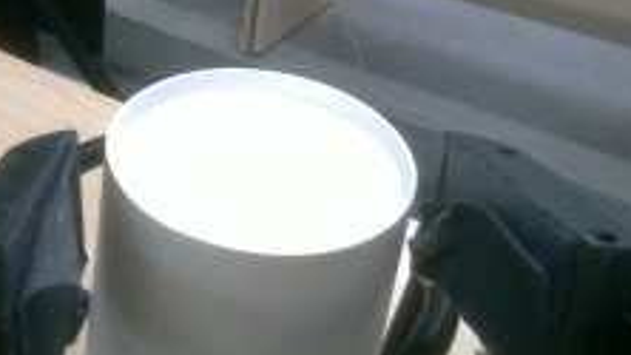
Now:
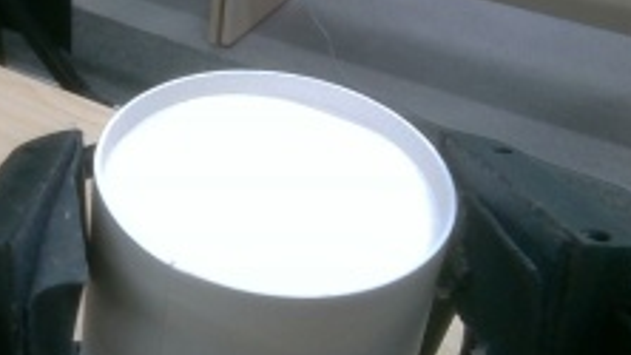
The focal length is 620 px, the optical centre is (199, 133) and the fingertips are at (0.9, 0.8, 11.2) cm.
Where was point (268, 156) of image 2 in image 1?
[257, 147]
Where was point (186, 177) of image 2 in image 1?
[183, 162]
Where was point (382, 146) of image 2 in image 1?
[361, 138]
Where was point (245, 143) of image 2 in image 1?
[239, 135]
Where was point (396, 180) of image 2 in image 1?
[369, 166]
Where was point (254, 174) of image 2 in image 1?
[243, 162]
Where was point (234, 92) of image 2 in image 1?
[235, 87]
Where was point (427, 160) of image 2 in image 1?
[396, 148]
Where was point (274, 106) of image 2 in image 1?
[268, 105]
